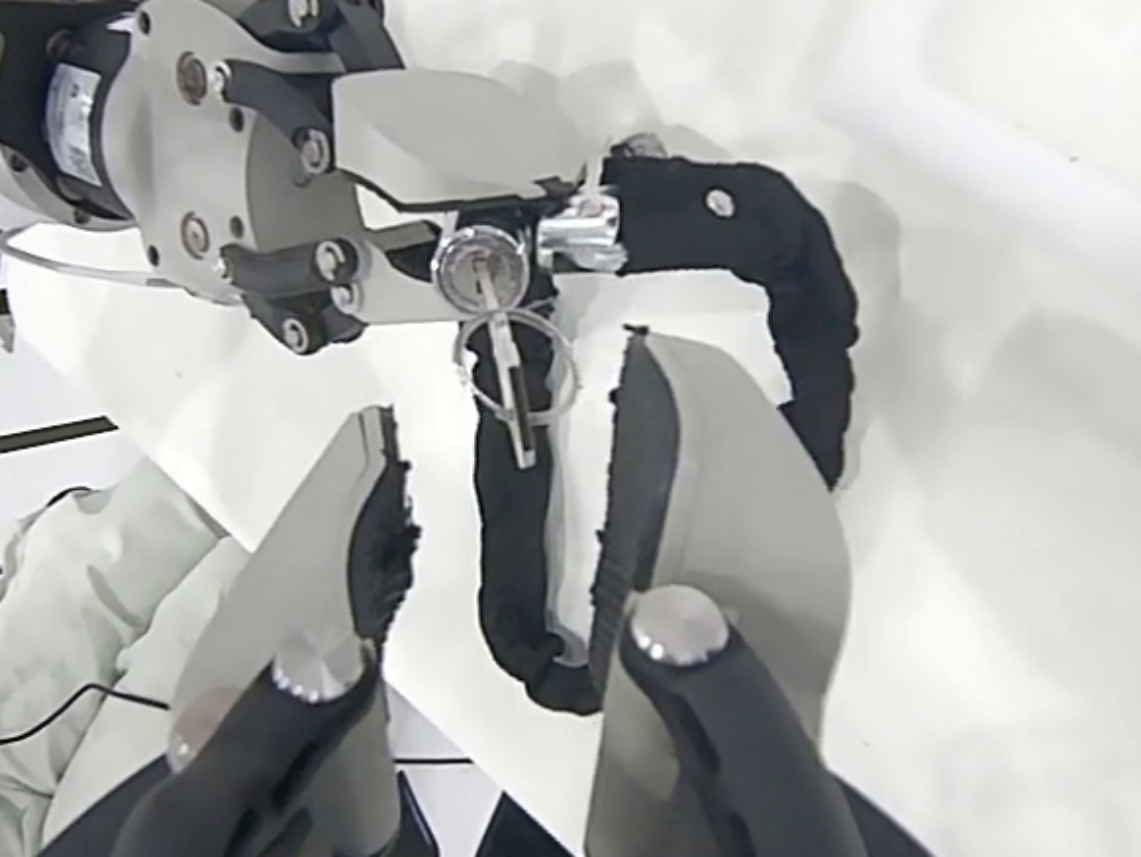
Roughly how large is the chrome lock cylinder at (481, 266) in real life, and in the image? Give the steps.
Real size ≈ 2.1 cm
Endpoints: (481, 226), (481, 322)
Size in the image = 322 − 226 = 96 px
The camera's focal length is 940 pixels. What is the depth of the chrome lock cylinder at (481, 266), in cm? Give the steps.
Distance = focal length × real size / size in the image = 940 × 2.1 / 96 = 20.6 cm
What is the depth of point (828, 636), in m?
0.100
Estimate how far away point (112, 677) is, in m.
0.790
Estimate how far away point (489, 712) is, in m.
0.410
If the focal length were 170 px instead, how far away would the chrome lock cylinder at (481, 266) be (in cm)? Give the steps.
Distance = focal length × real size / size in the image = 170 × 2.1 / 96 = 3.7 cm
